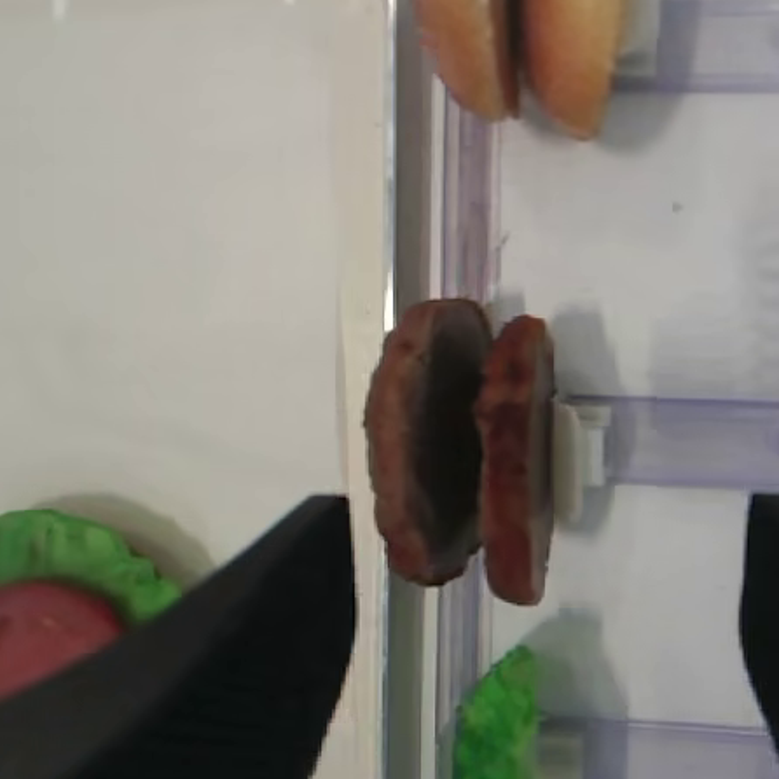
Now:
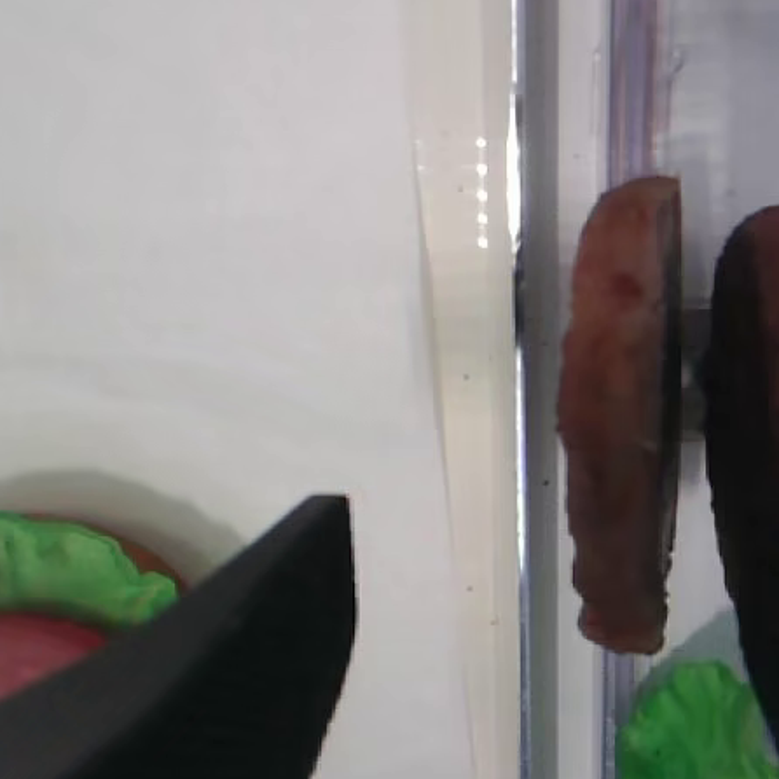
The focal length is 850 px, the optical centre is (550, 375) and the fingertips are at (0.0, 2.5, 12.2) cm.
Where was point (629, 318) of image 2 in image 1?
[403, 362]
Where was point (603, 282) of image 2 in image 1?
[394, 343]
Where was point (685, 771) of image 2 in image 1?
[508, 745]
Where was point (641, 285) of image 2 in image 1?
[413, 345]
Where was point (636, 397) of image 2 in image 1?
[402, 404]
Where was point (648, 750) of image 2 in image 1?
[482, 726]
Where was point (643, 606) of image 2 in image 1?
[415, 538]
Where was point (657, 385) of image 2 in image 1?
[418, 400]
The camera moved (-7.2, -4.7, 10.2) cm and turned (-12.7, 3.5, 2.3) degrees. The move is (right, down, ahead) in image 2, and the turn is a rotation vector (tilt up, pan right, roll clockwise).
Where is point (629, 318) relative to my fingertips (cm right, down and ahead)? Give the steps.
Match in image 1: (403, 362)
Lens distortion: small
With the camera's turn undone = (403, 362) rotated by (12.7, -3.5, -2.3) degrees = (339, 176)
Parallax in x = 339 − 629 = -290 px
Pixels from centre = 339 − 550 = -211 px
Depth = (focal length × move right − pixels from centre × move ahead) ÷ parallax = (850 × (-7.2) − (-211) × 10.2) ÷ (-290) = (-6120 − (-2152.2)) ÷ (-290) = -3967.8 ÷ (-290) = 13.7 cm
Right of the camera = (x − centre x) × depth ÷ focal length = (629 − 550) × 13.7 ÷ 850 = 1.3 cm
Down from the camera = (y − centre y) × depth ÷ focal length = (318 − 375) × 13.7 ÷ 850 = -0.9 cm
From the fingertips = (right, down, depth) − fingertips = (1.3, -0.9, 13.7) − (0.0, 2.5, 12.2) = (1.3, -3.4, 1.5) cm
If I closed now, would that point be between the fingertips? no
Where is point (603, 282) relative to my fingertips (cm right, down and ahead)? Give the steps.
Match in image 1: (394, 343)
Lens distortion: small
With the camera's turn undone = (394, 343) rotated by (12.7, -3.5, -2.3) degrees = (328, 156)
Parallax in x = 328 − 603 = -275 px
Pixels from centre = 328 − 550 = -222 px
Depth = (focal length × move right − pixels from centre × move ahead) ÷ parallax = (850 × (-7.2) − (-222) × 10.2) ÷ (-275) = (-6120 − (-2264.4)) ÷ (-275) = -3855.6 ÷ (-275) = 14.0 cm
Right of the camera = (x − centre x) × depth ÷ focal length = (603 − 550) × 14.0 ÷ 850 = 0.9 cm
Down from the camera = (y − centre y) × depth ÷ focal length = (282 − 375) × 14.0 ÷ 850 = -1.5 cm
From the fingertips = (right, down, depth) − fingertips = (0.9, -1.5, 14.0) − (0.0, 2.5, 12.2) = (0.9, -4.0, 1.8) cm
If I closed now, would that point be between the fingertips? no
